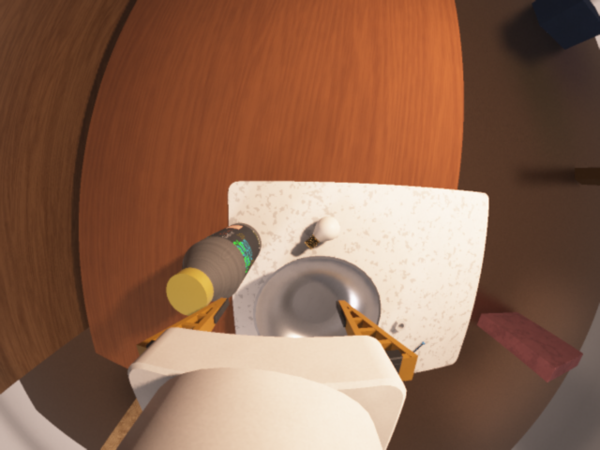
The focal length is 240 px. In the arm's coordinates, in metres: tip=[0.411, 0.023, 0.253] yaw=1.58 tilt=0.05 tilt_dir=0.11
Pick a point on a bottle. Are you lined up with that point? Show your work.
Bottle: at (214, 268)
Spot straight below the gripper: (289, 250)
Error right in the image ≈ -0.049 m
Error up in the image ≈ 0.018 m, after correcting for the viewing angle (in raw pixels, the point is below the landing spot)
Image right, in the arm's axes = (cos(yaw), sin(yaw)) = (cos(1.58), sin(1.58)) = (-0.009, 1.000)
Image up, in the arm's axes = (-sin(yaw), cos(yaw)) = (-1.000, -0.009)
Move = error right × image right + error up × image up = -0.049 × (-0.009, 1.000) + 0.018 × (-1.000, -0.009) = (-0.018, -0.049) m
Goal = tip + move = (0.411, 0.023) + (-0.018, -0.049) = (0.393, -0.026) m
Length of the move = √((-0.018)² + (-0.049)²) = 0.052 m
Lined up (within 0.02 m)? 0.052 ≥ 0.02, so no
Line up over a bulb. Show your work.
Bulb: at (323, 232)
Spot straight below the gripper: (289, 250)
Error right in the image ≈ 0.040 m
Error up in the image ≈ 0.028 m
Image right, in the arm's axes = (cos(yaw), sin(yaw)) = (cos(1.58), sin(1.58)) = (-0.009, 1.000)
Image up, in the arm's axes = (-sin(yaw), cos(yaw)) = (-1.000, -0.009)
Move = error right × image right + error up × image up = 0.040 × (-0.009, 1.000) + 0.028 × (-1.000, -0.009) = (-0.028, 0.040) m
Goal = tip + move = (0.411, 0.023) + (-0.028, 0.040) = (0.383, 0.063) m
Length of the move = √((-0.028)² + 0.040²) = 0.049 m
Lined up already (within 0.02 m)? 0.049 ≥ 0.02, so no
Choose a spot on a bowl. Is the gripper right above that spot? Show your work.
Bowl: at (313, 298)
Spot straight below the gripper: (289, 250)
Error right in the image ≈ 0.032 m
Error up in the image ≈ -0.065 m
Image right, in the arm's axes = (cos(yaw), sin(yaw)) = (cos(1.58), sin(1.58)) = (-0.009, 1.000)
Image up, in the arm's axes = (-sin(yaw), cos(yaw)) = (-1.000, -0.009)
Move = error right × image right + error up × image up = 0.032 × (-0.009, 1.000) + (-0.065) × (-1.000, -0.009) = (0.065, 0.033) m
Goal = tip + move = (0.411, 0.023) + (0.065, 0.033) = (0.476, 0.056) m
Length of the move = √(0.065² + 0.033²) = 0.073 m
Lined up (within 0.02 m)? 0.073 ≥ 0.02, so no
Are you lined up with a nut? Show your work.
Nut: at (398, 322)
Spot straight below the gripper: (289, 250)
Error right in the image ≈ 0.159 m
Error up in the image ≈ -0.108 m
Image right, in the arm's axes = (cos(yaw), sin(yaw)) = (cos(1.58), sin(1.58)) = (-0.009, 1.000)
Image up, in the arm's axes = (-sin(yaw), cos(yaw)) = (-1.000, -0.009)
Move = error right × image right + error up × image up = 0.159 × (-0.009, 1.000) + (-0.108) × (-1.000, -0.009) = (0.107, 0.160) m
Goal = tip + move = (0.411, 0.023) + (0.107, 0.160) = (0.518, 0.183) m
Length of the move = √(0.107² + 0.160²) = 0.192 m
Lined up (within 0.02 m)? 0.192 ≥ 0.02, so no
